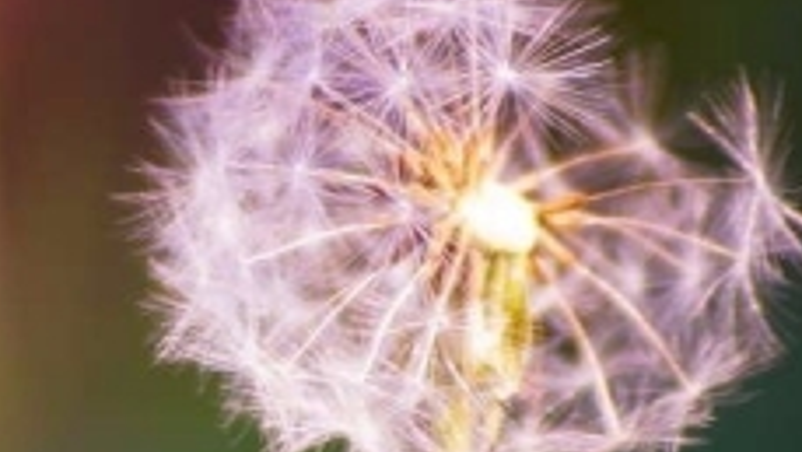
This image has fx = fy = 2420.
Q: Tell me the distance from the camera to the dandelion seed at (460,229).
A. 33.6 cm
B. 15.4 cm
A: B. 15.4 cm
